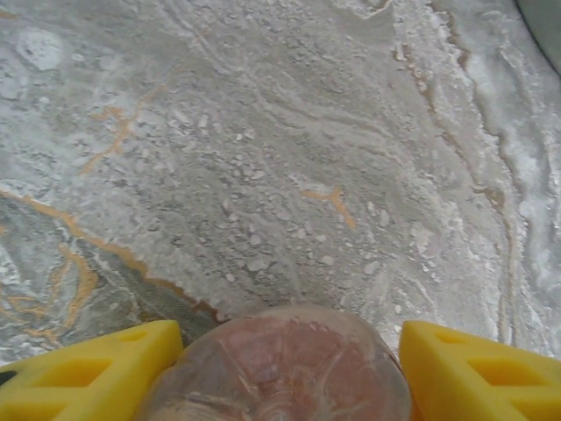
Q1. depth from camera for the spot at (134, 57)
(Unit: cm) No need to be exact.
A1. About 9 cm from the camera.

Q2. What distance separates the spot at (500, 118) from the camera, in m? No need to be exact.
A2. Roughly 0.12 m from the viewpoint.

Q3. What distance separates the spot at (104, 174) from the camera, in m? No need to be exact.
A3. That's 0.09 m.

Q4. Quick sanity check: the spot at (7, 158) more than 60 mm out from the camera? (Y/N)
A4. Y

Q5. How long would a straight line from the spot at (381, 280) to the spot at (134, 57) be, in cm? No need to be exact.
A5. Roughly 10 cm in a straight line.

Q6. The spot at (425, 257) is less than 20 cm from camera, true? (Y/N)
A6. Y

